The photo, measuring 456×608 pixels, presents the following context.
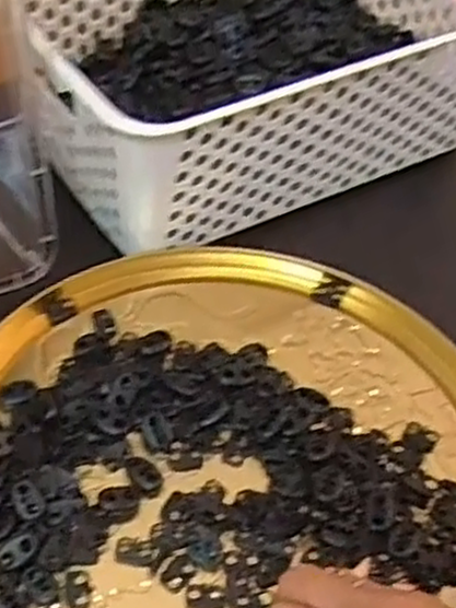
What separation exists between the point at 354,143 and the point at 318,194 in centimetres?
3.9

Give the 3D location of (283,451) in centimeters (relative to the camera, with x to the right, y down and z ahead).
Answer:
(2.9, 7.5, 42.4)

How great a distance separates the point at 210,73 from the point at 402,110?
127 millimetres

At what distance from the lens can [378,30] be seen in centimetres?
65.7

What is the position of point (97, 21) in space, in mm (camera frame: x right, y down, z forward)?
(-91, -193, 599)

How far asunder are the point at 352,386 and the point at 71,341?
0.16 m

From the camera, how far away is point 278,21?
24.48 inches

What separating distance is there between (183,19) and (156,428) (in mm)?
313

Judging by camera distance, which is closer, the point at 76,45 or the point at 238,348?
the point at 238,348

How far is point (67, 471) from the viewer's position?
15.78 inches

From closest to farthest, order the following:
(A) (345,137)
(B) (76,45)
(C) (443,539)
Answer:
(C) (443,539) < (A) (345,137) < (B) (76,45)

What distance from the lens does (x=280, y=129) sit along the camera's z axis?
1.597ft

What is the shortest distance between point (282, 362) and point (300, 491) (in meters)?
0.09

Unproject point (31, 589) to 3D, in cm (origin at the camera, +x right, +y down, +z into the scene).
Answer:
(-8.9, 13.0, 36.3)

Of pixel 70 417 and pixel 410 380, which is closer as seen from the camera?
pixel 70 417

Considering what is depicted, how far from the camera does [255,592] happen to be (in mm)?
379

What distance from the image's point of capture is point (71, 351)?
460 mm

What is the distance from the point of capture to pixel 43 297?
0.48m

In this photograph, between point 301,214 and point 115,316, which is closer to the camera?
point 115,316

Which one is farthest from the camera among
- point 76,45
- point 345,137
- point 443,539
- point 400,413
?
point 76,45

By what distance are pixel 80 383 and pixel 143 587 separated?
11.6 centimetres

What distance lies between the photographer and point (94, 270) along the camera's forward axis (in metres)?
0.49

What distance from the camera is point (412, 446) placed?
0.44 meters
